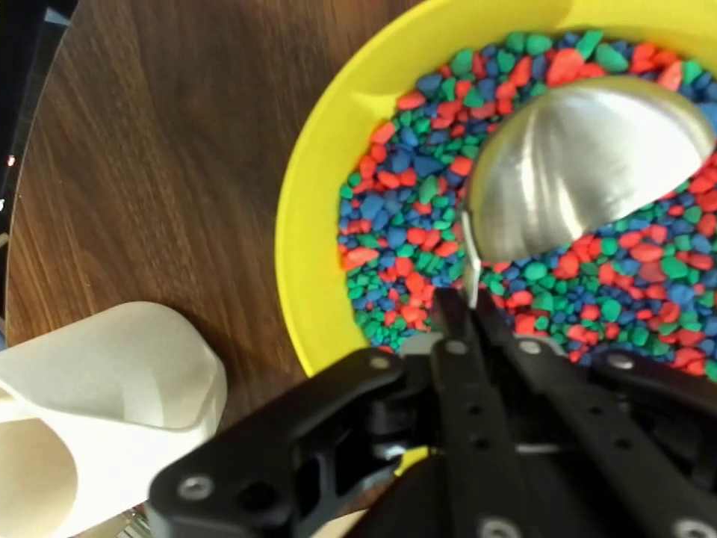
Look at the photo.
What's the range from the camera to the silver ladle @ (586, 161)? Round it. Tell me briefly.
Answer:
I'd estimate 0.13 m.
What's the range from the camera to the yellow bowl @ (311, 246)? Round it. Tell me briefly.
Answer:
I'd estimate 0.20 m.
What's the range from the camera to the surface at (44, 480)? Round it. Tell me briefly.
Answer:
I'd estimate 0.25 m.
What's the range from the camera to the cereal @ (629, 276)? Round it. Tell me briefly.
Answer:
I'd estimate 0.19 m.
What's the range from the camera to the surface at (350, 317)? Round it. Tell me briefly.
Answer:
I'd estimate 0.22 m.
What's the range from the camera to the surface at (507, 264)? Round it. Tell me briefly.
Answer:
I'd estimate 0.20 m.
